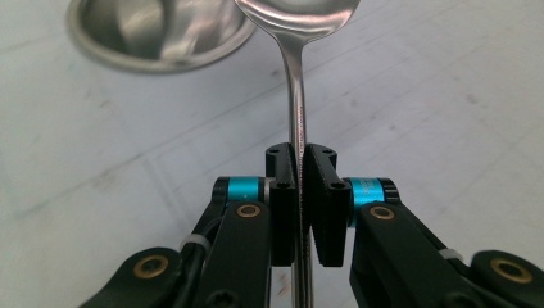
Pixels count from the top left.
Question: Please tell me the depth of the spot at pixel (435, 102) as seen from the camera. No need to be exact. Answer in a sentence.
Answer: Its depth is about 203 millimeters.

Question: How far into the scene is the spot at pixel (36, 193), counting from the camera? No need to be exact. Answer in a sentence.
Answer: It's about 148 millimeters away.

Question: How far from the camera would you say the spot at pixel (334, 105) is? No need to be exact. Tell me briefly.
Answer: About 194 millimeters.

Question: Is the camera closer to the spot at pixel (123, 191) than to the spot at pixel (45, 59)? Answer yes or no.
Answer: Yes.

